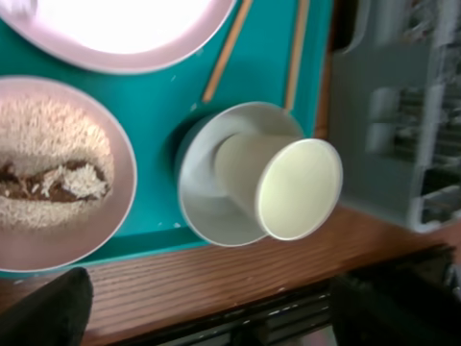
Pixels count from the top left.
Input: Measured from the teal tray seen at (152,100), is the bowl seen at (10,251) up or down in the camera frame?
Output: Down
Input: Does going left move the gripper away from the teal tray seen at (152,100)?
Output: Nope
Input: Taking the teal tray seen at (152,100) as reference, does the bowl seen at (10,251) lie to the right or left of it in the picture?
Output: Left
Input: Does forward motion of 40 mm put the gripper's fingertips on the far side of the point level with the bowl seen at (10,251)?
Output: Nope
